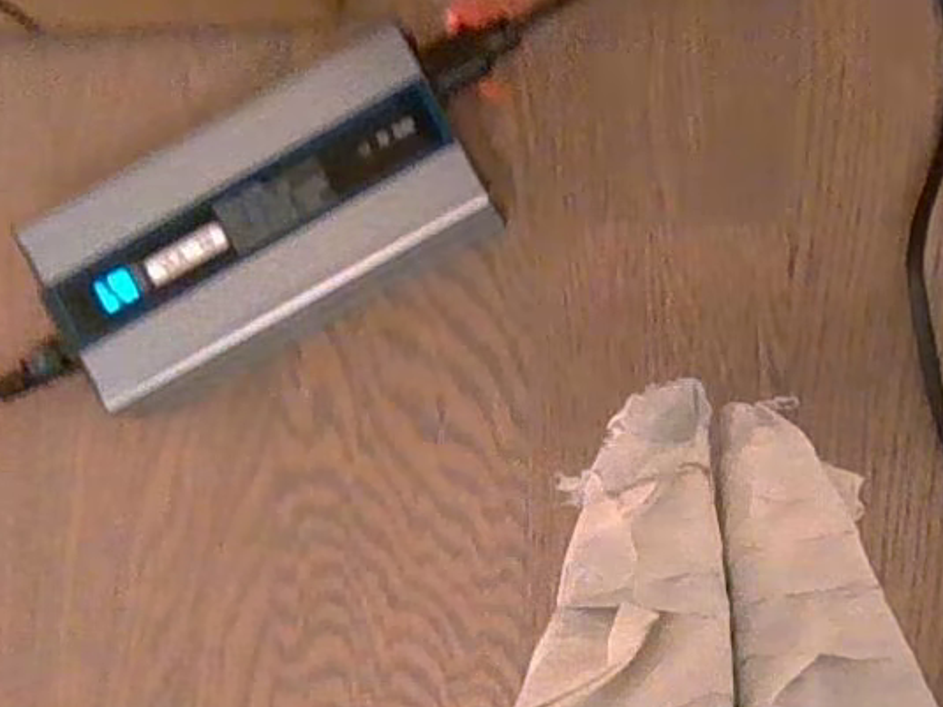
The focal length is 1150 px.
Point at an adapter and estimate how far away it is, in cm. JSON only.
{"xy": [311, 194], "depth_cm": 58.2}
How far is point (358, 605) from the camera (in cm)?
63.9
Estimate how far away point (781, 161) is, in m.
0.62
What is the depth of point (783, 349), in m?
0.62
